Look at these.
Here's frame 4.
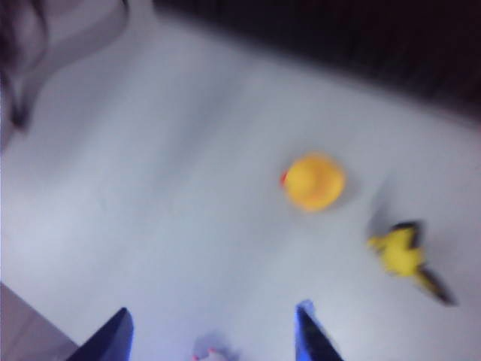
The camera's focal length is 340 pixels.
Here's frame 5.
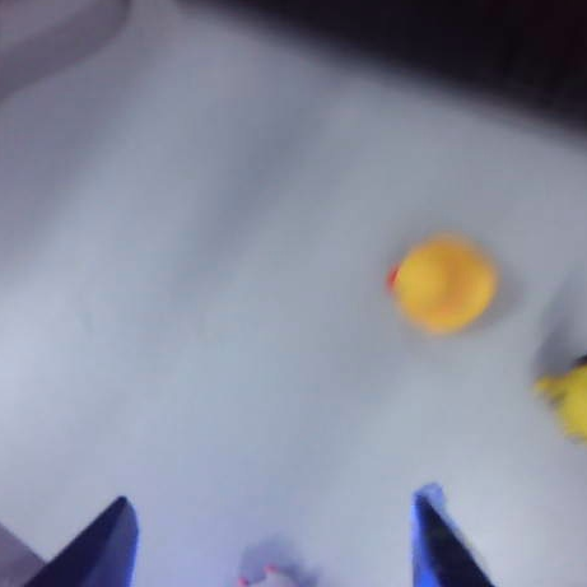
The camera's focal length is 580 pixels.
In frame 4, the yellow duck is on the right.
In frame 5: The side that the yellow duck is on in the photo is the right.
